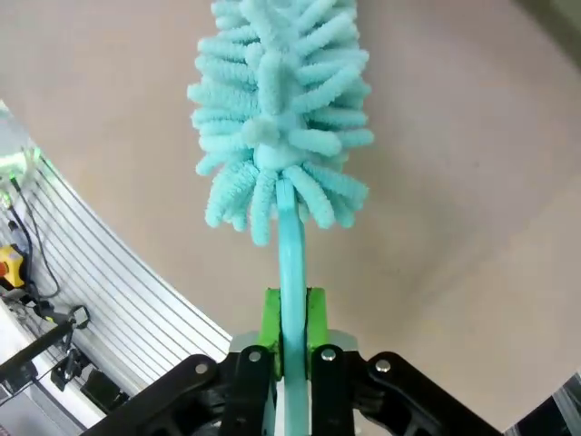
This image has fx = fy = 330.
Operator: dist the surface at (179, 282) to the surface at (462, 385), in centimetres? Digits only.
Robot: 34.0
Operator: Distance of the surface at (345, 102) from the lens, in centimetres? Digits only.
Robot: 11.2
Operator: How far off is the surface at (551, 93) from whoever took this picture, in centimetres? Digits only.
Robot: 20.9
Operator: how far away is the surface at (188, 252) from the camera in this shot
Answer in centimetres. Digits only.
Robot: 33.1
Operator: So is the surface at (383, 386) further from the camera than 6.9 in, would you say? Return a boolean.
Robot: False
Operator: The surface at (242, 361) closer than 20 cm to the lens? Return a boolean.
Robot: True
